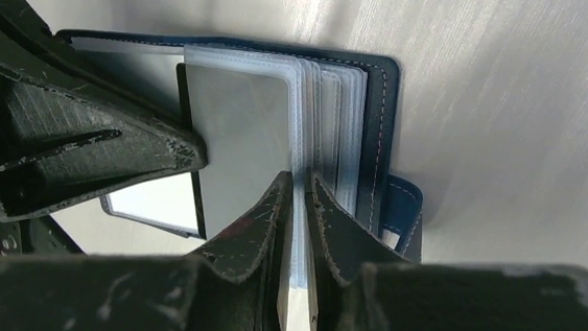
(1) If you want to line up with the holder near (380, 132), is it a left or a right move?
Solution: right
